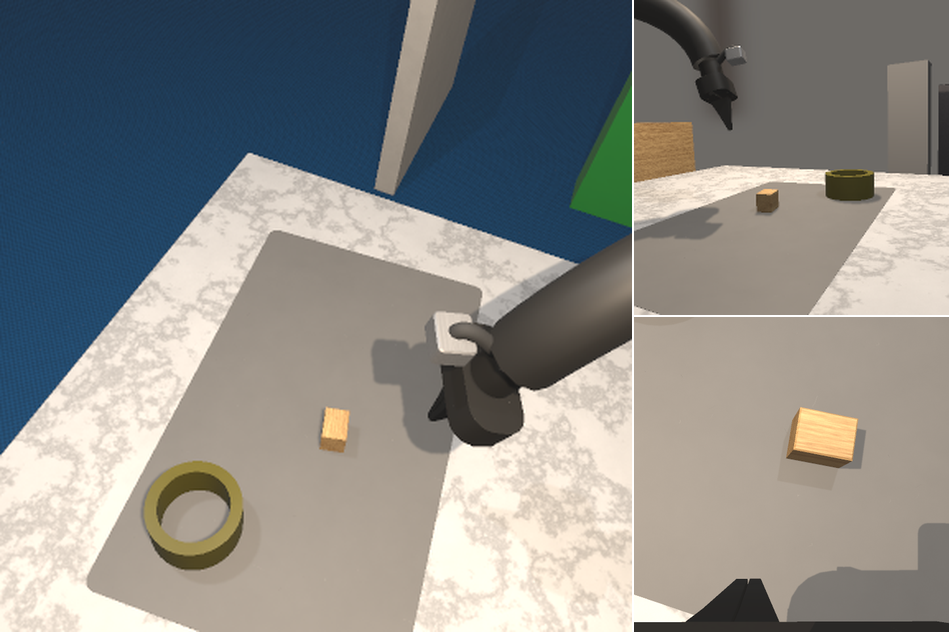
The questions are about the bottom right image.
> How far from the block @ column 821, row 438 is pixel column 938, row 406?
About 11.3 cm
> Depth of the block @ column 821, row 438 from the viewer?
About 25.6 cm
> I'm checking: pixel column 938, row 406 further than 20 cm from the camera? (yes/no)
Yes
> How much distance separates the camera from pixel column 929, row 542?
About 29.4 cm
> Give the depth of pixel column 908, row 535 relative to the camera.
About 29.2 cm
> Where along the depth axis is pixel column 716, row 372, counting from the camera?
About 28.5 cm
